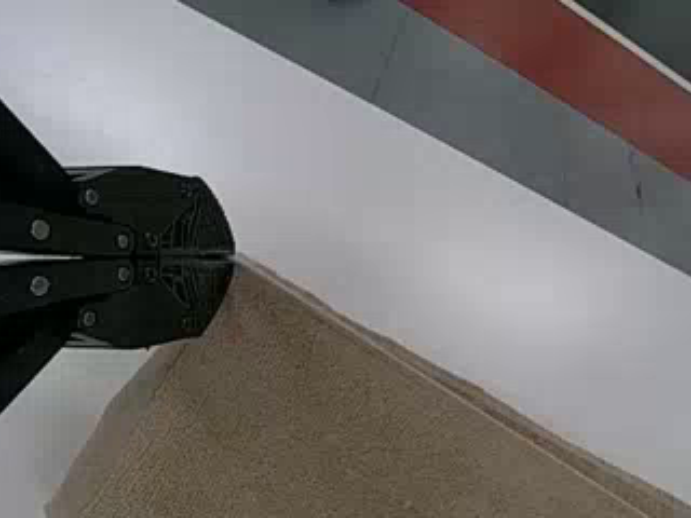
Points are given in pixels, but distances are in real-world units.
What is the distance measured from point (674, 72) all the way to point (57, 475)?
347.1 cm

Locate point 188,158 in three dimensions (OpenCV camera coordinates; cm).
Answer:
(-10.6, -6.9, 33.2)

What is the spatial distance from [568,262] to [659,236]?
186.2 centimetres

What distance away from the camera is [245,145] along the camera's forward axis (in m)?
0.351

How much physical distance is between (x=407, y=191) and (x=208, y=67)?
0.182 metres

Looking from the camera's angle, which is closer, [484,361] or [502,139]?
[484,361]

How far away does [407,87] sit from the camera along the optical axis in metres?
1.703

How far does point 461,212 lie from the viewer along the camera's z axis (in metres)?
0.399

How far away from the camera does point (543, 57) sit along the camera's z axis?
2.154 metres

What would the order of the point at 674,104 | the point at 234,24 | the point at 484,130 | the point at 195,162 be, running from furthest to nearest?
the point at 674,104
the point at 484,130
the point at 234,24
the point at 195,162

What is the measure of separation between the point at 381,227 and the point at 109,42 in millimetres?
237

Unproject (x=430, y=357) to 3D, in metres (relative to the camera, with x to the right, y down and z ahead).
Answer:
(0.062, 0.070, 0.331)

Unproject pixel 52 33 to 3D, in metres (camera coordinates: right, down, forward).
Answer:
(-0.198, -0.154, 0.335)

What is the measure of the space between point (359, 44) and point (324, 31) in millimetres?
132

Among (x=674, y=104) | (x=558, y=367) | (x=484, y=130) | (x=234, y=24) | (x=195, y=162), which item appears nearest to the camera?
(x=195, y=162)

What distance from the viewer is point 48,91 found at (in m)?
0.317

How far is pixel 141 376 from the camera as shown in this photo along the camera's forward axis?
26.1cm

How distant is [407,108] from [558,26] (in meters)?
1.308

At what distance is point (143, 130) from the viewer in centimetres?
32.9

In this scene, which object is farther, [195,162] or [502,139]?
[502,139]

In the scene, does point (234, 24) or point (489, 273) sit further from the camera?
point (234, 24)

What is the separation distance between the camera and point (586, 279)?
421 mm

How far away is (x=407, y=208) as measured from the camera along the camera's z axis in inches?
14.97
